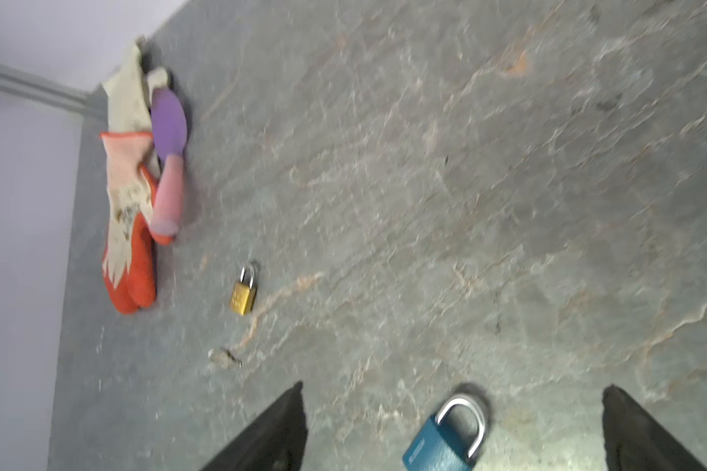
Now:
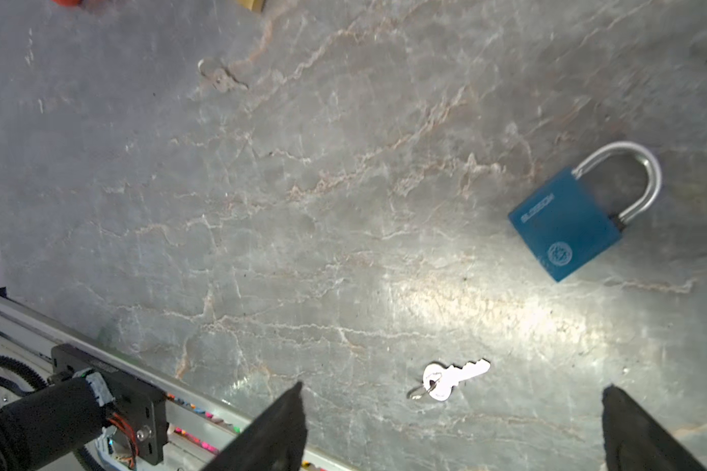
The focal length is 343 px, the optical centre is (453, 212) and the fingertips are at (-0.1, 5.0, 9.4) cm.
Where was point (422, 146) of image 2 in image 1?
[350, 401]
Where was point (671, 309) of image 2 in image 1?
out of view
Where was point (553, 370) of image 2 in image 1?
out of view
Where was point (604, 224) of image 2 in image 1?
[458, 461]
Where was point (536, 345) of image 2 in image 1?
out of view
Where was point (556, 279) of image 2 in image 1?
out of view
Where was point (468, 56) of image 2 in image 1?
[370, 336]
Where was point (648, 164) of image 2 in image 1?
[476, 410]
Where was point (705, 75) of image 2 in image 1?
[497, 342]
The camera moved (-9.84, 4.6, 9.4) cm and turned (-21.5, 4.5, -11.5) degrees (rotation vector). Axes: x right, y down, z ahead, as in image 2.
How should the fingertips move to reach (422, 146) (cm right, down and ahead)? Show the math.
Match in image 1: (350, 401)
Lens distortion: small
Without the rotation = (350, 401) rotated by (21.5, -4.5, 11.5) degrees = (312, 236)
Shift in x = 312 − 422 = -110 px
Pixels from centre = 312 − 453 = -141 px
Depth = (focal length × move right − pixels from centre × move ahead) ÷ shift = (343 × (-9.84) − (-141) × 9.4) ÷ (-110) = (-3375.12 − (-1325.4)) ÷ (-110) = -2049.72 ÷ (-110) = 18.6 cm
Right of the camera ≈ -1.7 cm
Down from the camera ≈ -3.4 cm
From the fingertips = (right, down, depth) − fingertips = (-1.7, -3.4, 18.6) − (-0.1, 5.0, 9.4) = (-1.6, -8.4, 9.2) cm
If I closed now, would that point be between the fingertips? no
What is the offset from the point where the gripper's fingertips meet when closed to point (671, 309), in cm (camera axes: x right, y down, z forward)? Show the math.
Match in image 1: out of view, so can't triangulate
Estimated depth ≈ 15.0 cm
Right of the camera ≈ 9.5 cm
Down from the camera ≈ 4.0 cm
From the fingertips = (right, down, depth) − fingertips = (9.5, 4.0, 15.0) − (-0.1, 5.0, 9.4) = (9.6, -1.0, 5.6) cm
If I closed now, would that point be between the fingertips? no
